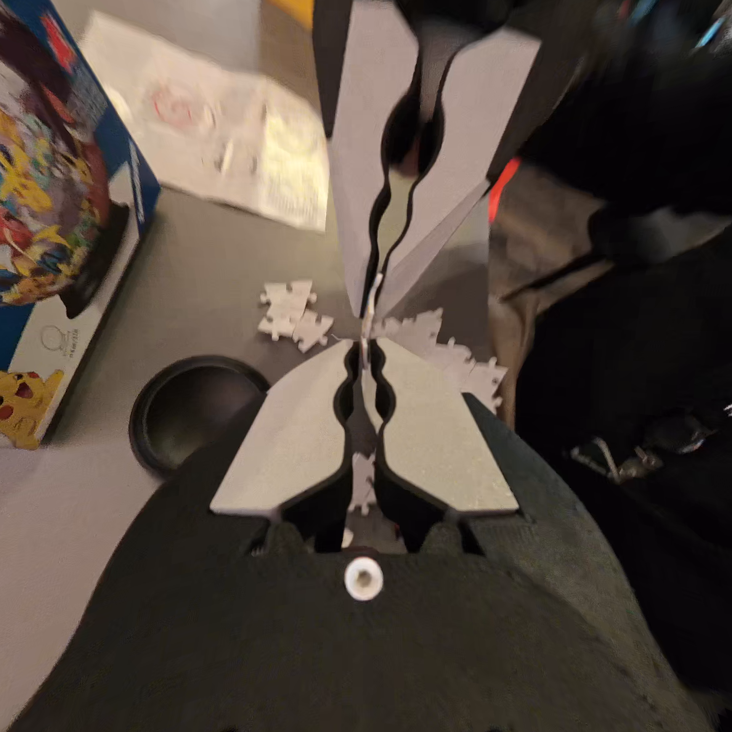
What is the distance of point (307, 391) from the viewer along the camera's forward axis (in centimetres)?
9.5

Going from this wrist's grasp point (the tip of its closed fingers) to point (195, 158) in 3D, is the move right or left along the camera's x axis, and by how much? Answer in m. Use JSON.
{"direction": "left", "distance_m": 0.145}

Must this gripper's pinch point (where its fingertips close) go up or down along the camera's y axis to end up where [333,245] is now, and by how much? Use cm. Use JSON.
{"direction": "up", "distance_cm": 10.5}

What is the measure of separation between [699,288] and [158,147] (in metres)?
0.437

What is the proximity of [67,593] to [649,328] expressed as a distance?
42.6cm

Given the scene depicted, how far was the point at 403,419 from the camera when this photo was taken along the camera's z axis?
0.084 meters

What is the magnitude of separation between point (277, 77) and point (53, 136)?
263 mm

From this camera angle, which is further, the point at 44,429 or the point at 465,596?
the point at 44,429

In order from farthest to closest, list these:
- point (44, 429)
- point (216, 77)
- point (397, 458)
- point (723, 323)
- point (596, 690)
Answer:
point (216, 77)
point (723, 323)
point (44, 429)
point (397, 458)
point (596, 690)

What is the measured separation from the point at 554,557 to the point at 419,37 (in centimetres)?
17.2

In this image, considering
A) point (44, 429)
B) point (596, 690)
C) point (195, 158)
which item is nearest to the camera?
point (596, 690)

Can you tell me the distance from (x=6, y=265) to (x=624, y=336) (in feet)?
1.312

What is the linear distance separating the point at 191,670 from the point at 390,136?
0.149 meters

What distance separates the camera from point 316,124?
323 millimetres

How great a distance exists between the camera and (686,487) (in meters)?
0.212

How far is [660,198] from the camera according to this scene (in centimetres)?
30.4

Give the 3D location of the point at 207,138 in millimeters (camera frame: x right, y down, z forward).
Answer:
(-139, -200, 270)

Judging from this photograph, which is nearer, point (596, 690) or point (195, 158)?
point (596, 690)

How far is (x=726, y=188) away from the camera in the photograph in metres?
0.268

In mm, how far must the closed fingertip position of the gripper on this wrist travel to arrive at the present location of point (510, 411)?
257

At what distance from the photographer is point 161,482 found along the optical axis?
194 mm

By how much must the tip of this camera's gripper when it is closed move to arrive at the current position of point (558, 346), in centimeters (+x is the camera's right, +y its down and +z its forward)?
(19.6, -0.9, 17.0)

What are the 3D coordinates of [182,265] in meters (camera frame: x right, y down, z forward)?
(-0.140, -0.077, 0.235)

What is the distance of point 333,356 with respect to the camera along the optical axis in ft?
0.366

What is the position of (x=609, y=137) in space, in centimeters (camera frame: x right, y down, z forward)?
(21.9, -20.6, 27.7)

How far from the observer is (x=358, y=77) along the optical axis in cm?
10.6

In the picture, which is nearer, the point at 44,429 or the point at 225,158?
the point at 44,429
